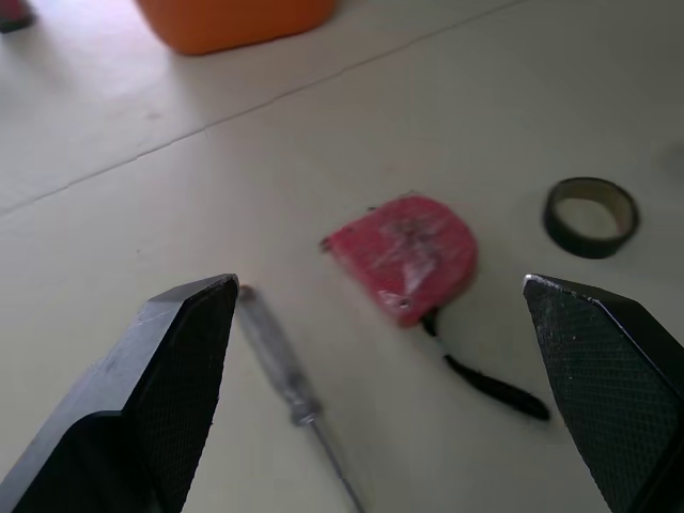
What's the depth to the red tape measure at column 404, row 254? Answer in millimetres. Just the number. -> 189
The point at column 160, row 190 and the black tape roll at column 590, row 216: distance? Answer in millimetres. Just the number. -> 238
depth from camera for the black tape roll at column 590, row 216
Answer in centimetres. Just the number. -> 20.6
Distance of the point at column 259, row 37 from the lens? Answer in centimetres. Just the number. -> 32.5
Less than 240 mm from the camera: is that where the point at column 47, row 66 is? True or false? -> False
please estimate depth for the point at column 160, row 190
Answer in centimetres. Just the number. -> 25.3
